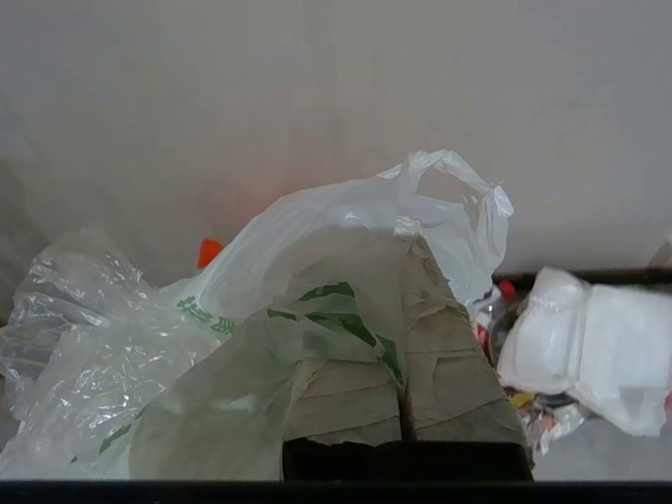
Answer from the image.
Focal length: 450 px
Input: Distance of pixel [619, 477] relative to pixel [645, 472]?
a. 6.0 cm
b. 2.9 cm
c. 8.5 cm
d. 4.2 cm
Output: d
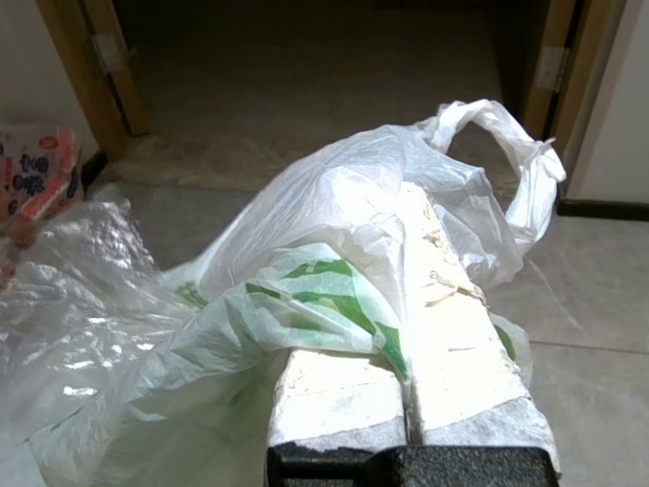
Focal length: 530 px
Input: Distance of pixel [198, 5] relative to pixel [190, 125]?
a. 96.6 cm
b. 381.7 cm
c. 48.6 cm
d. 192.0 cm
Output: a
